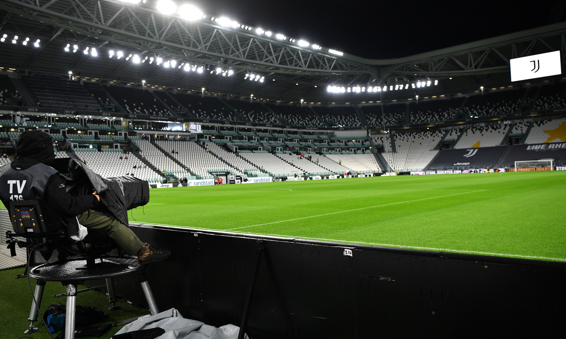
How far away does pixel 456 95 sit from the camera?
72.4 metres

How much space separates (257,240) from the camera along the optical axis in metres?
3.30

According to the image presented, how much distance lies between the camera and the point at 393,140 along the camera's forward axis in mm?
75489

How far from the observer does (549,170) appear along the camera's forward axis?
4953cm

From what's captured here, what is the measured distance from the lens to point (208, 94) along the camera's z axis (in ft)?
216

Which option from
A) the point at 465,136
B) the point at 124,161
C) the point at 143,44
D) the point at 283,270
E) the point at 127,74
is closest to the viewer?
the point at 283,270

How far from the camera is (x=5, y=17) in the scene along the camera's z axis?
3128 cm

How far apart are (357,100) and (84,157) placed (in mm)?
55579

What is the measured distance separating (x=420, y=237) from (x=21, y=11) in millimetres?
33232

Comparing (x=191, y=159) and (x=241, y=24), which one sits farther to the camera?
(x=191, y=159)

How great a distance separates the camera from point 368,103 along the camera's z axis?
3138 inches

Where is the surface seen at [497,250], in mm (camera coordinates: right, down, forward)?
(3342, 1262, 5716)

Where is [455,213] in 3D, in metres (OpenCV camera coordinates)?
(4.88, 1.25, 10.39)

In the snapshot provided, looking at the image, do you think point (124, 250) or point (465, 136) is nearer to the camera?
point (124, 250)

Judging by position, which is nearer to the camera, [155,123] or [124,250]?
[124,250]

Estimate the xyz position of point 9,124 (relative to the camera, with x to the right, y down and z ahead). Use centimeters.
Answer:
(-3150, -525, 4234)

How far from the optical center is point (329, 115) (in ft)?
255

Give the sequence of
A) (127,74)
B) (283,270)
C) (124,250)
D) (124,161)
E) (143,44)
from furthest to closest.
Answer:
(127,74)
(124,161)
(143,44)
(124,250)
(283,270)

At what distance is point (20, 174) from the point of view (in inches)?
130

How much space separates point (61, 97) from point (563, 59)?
58522 mm

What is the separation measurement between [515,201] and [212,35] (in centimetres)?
2955

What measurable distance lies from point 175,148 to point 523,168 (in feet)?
165

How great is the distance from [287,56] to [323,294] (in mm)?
46583
